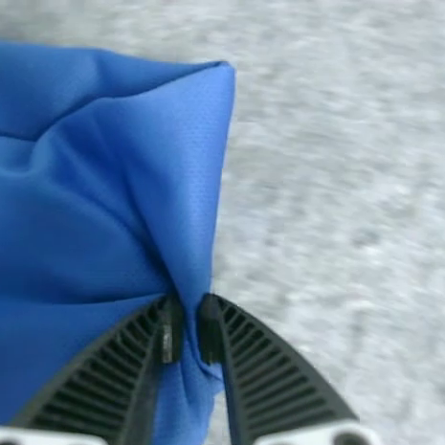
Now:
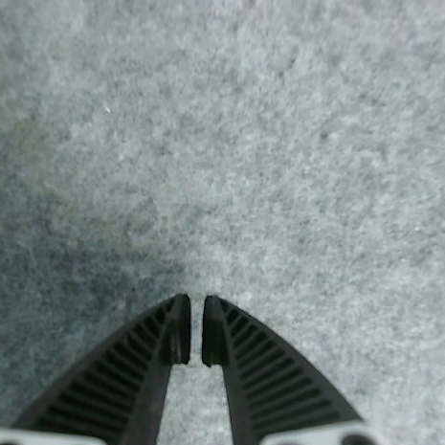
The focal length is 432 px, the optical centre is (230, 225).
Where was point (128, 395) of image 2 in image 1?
on the gripper
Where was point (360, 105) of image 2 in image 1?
out of view
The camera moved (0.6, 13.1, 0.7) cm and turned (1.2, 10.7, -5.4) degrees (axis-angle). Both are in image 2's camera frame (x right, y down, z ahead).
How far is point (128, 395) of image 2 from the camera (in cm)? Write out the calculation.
Match in image 1: it moves with the camera, so can't triangulate
Depth by eye ~ 9.2 cm
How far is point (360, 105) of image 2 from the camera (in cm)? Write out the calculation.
Match in image 1: out of view, so can't triangulate
Depth by eye ~ 15.8 cm
